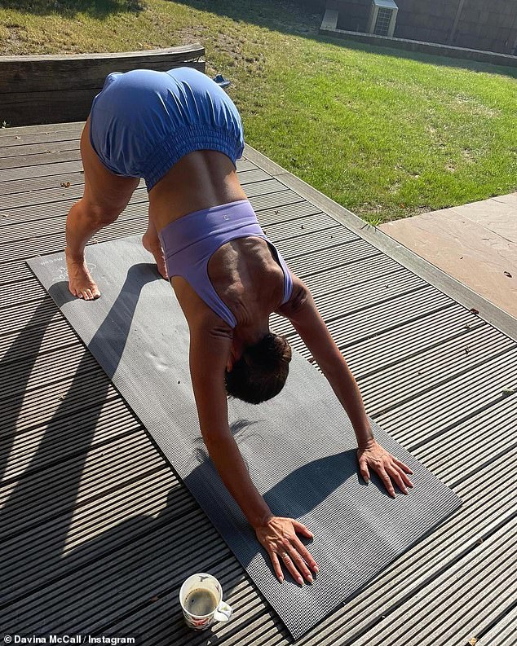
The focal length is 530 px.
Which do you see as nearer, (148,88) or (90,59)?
(148,88)

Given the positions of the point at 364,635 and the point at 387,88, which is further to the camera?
the point at 387,88

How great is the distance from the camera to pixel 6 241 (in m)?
3.33

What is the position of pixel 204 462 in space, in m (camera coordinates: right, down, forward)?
(-0.22, 0.57, 2.16)

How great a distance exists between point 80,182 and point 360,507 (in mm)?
3301

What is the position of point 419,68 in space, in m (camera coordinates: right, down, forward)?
(2.76, -4.37, 9.09)

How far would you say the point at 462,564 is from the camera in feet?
6.34

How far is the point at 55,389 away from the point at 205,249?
3.64 ft

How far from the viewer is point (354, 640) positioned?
66.9 inches

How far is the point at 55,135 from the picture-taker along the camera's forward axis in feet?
15.6

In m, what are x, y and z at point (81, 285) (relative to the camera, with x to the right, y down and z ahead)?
(-0.96, -0.20, 2.89)

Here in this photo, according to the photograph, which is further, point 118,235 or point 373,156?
point 373,156

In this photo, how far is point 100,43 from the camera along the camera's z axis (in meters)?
6.50

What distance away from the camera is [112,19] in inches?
290

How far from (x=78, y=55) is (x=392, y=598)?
506 cm

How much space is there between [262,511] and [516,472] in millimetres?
1162

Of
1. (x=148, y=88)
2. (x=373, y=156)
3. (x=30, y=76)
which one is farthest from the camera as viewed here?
(x=373, y=156)

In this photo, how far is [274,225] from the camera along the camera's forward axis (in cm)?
389

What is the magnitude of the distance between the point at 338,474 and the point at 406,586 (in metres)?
0.48

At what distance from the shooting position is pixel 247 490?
71.8 inches

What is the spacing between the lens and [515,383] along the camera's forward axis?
8.95 ft

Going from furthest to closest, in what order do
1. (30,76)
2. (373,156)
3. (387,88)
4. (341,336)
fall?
(387,88) → (373,156) → (30,76) → (341,336)

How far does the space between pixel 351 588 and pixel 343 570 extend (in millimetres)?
62
